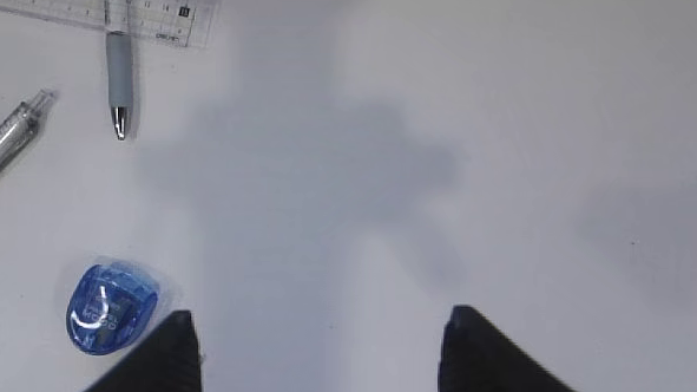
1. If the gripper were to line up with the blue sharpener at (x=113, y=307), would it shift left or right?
left
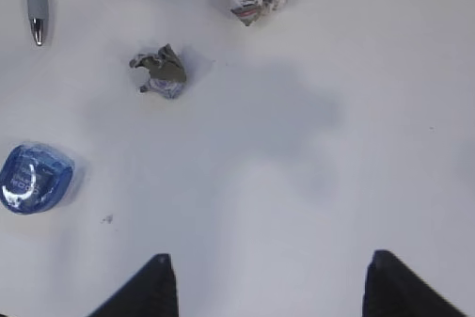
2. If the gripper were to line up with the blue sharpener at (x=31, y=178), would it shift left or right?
left
